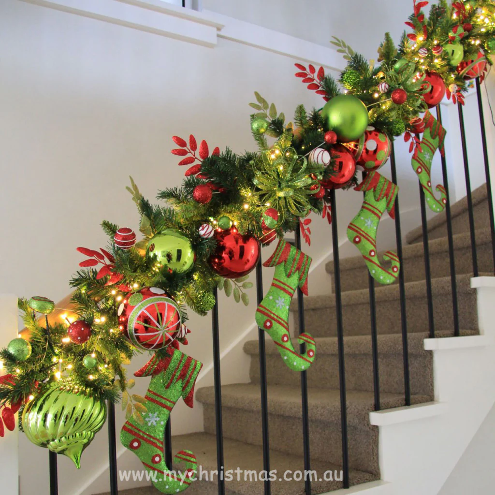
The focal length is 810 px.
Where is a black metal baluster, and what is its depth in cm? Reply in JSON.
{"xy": [340, 340], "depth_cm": 228.0}
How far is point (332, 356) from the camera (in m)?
2.841
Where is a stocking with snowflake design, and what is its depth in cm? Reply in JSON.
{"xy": [282, 303], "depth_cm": 197.0}
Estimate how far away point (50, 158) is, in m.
2.838
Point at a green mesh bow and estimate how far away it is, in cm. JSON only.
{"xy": [284, 181], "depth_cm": 187.4}
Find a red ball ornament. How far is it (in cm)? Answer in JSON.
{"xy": [150, 318], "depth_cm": 166.2}
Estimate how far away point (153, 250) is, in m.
1.746
